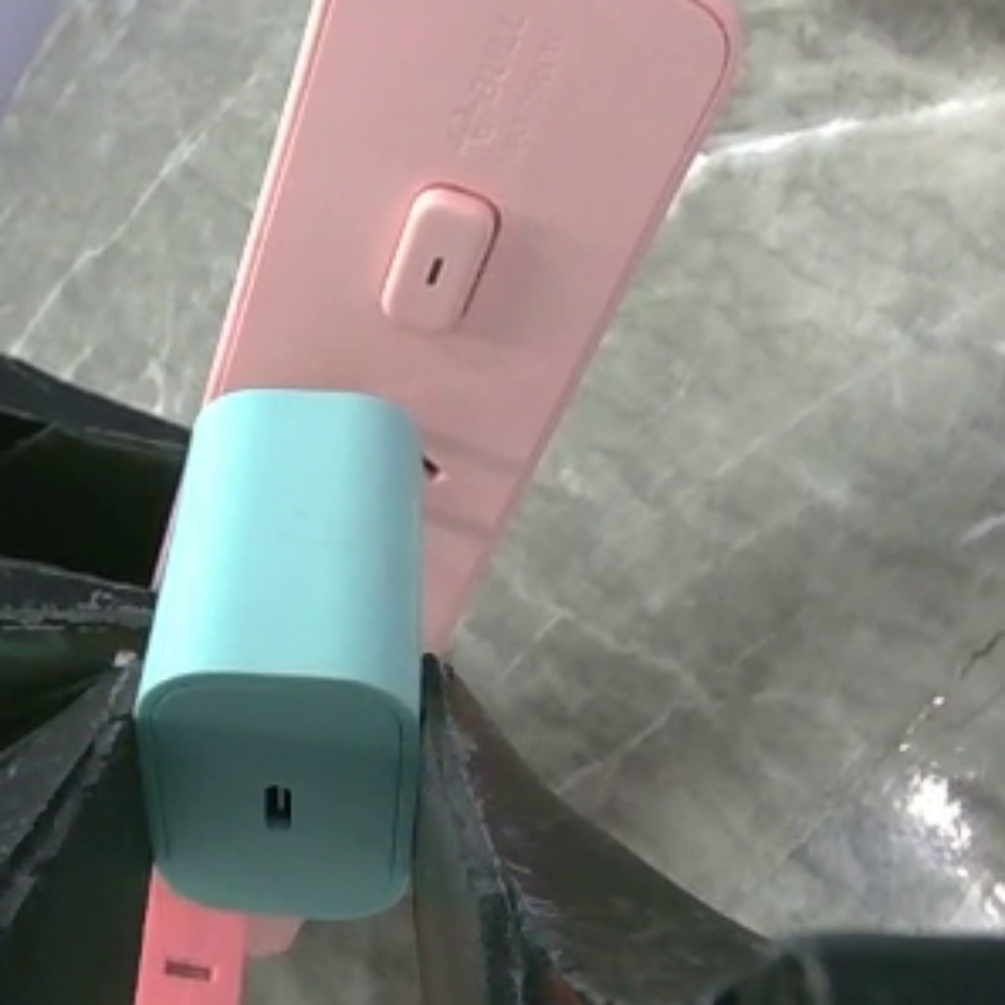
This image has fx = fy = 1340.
**Question:** Would a robot that believes the pink power strip is further right than the teal plug in this view be mistaken?
**Answer:** no

**Question:** If this photo were printed on thin paper and viewed through the back against a light, would the pink power strip appear to the right or left of the teal plug?
**Answer:** left

